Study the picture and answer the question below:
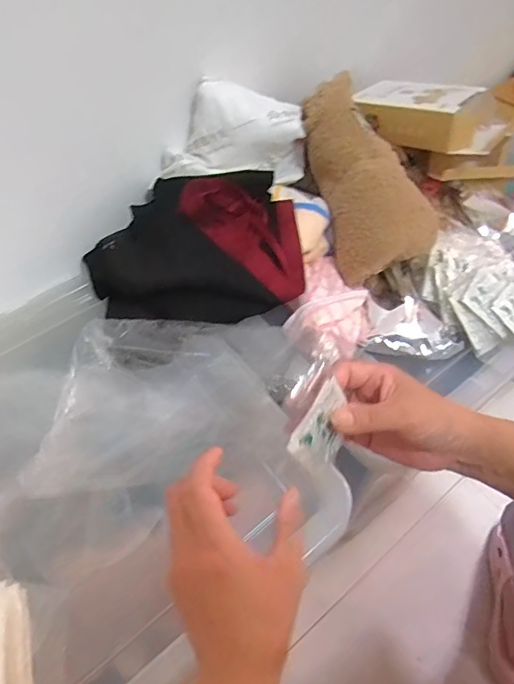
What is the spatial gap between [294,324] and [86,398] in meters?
0.255

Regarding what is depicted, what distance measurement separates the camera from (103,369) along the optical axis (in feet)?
1.793

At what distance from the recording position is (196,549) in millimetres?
275

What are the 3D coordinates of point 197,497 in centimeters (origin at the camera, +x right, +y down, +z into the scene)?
(-3.7, 9.6, 28.8)

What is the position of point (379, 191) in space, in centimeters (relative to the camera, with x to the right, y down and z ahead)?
(14.7, -18.0, 56.1)

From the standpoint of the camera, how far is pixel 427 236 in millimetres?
571

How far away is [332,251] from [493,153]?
294mm

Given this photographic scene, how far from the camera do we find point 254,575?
280 millimetres

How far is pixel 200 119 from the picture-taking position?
60.8cm

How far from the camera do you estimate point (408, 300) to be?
595 millimetres

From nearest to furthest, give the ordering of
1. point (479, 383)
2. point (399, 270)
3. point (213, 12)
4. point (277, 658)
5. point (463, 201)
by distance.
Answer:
point (277, 658) → point (479, 383) → point (399, 270) → point (463, 201) → point (213, 12)

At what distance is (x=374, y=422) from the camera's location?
0.331 m

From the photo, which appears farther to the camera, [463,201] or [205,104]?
[463,201]

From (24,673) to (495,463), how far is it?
0.387 metres

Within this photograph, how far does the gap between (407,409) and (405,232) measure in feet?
0.971

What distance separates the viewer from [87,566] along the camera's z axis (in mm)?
462

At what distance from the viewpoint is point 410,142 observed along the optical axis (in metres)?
0.690

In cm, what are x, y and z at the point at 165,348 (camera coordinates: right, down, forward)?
(-10.4, 0.7, 53.4)

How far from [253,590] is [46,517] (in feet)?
0.900

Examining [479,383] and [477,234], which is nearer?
[479,383]

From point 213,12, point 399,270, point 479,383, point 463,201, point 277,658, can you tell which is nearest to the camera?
point 277,658

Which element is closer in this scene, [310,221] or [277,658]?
[277,658]

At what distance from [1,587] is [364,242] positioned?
50.1cm
